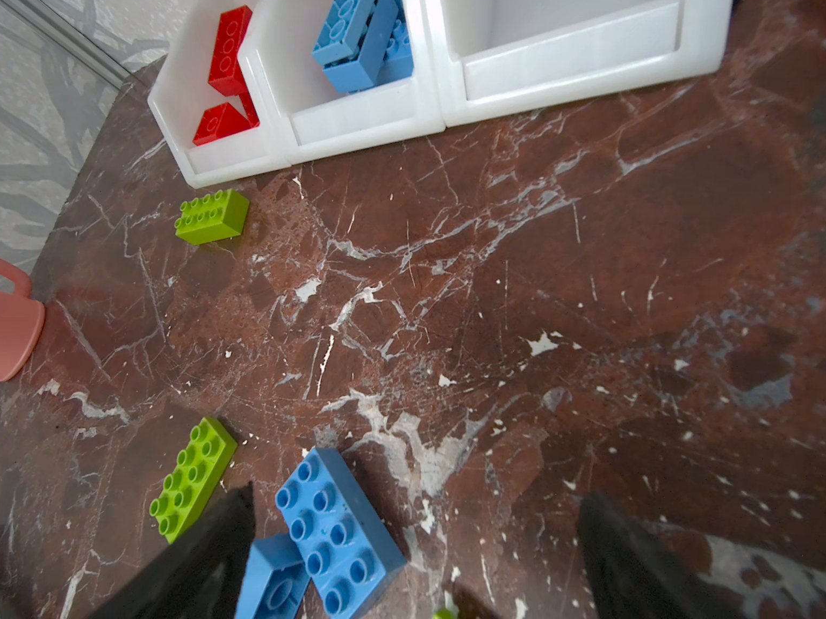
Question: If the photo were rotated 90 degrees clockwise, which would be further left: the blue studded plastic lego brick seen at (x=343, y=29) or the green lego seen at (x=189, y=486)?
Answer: the green lego

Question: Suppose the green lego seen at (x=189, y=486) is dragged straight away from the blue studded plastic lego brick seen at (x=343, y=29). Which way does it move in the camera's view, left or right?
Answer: left

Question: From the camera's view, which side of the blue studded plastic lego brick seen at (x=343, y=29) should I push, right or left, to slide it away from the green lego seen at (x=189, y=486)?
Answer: left

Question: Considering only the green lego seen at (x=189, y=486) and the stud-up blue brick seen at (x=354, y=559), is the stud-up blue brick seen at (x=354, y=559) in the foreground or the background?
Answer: the foreground

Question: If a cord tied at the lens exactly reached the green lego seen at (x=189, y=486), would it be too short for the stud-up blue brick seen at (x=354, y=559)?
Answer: no

